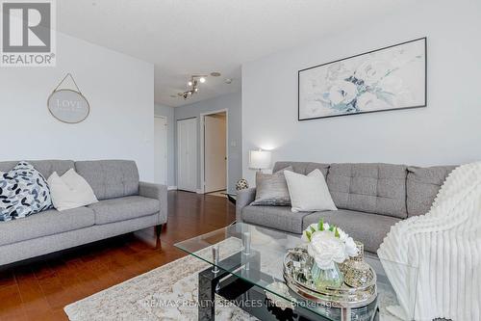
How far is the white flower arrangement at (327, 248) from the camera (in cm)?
102.6
